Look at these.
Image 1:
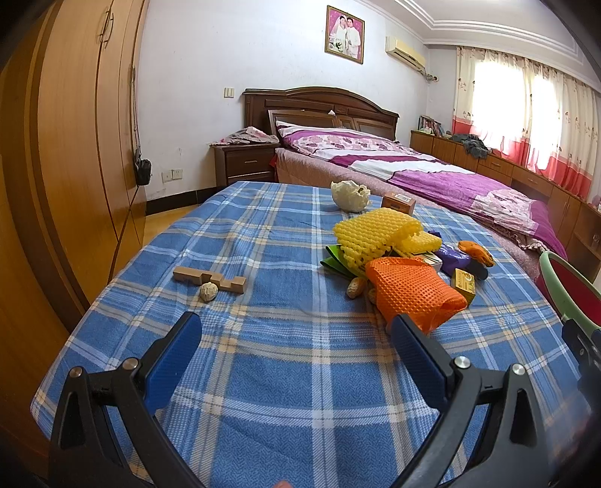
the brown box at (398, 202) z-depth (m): 0.307
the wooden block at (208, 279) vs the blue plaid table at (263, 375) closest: blue plaid table
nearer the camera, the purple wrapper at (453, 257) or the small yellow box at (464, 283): small yellow box
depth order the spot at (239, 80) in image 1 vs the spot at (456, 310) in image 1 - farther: spot at (239, 80) in image 1
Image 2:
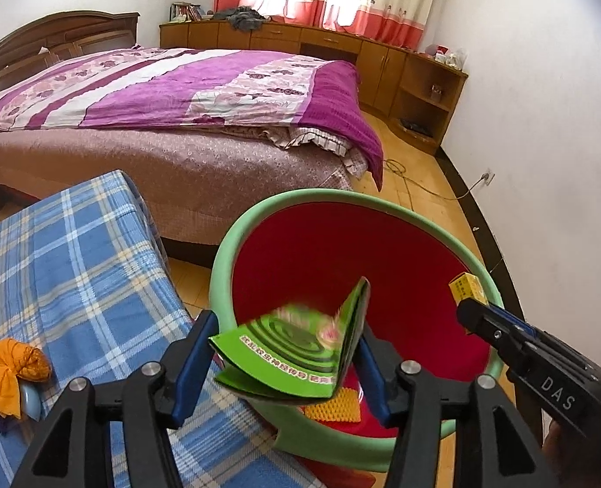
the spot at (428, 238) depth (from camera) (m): 0.269
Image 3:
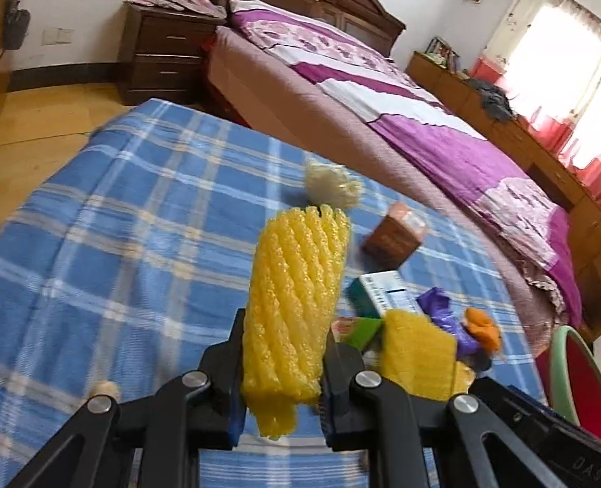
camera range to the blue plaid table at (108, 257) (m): 0.190
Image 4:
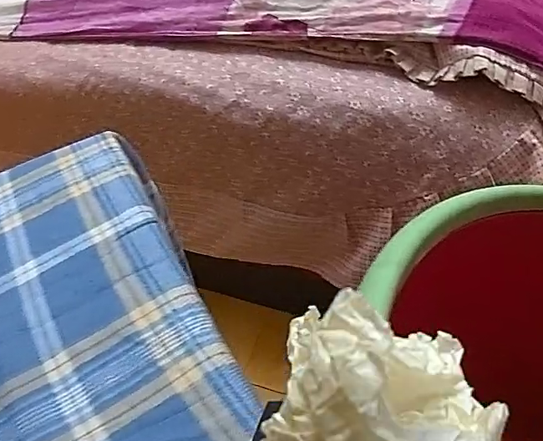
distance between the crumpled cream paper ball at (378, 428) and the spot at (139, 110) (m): 0.640
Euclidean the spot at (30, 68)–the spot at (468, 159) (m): 0.653
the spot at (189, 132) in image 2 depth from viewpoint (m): 0.583
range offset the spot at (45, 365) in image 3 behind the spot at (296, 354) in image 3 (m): 0.042
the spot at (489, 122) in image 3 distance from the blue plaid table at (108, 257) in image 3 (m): 3.330
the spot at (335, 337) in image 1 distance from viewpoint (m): 0.164
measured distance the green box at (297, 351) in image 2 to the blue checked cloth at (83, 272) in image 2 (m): 0.208
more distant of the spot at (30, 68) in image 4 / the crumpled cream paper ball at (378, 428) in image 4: spot at (30, 68) in image 4
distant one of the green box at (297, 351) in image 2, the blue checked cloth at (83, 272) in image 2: blue checked cloth
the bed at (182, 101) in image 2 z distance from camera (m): 0.584
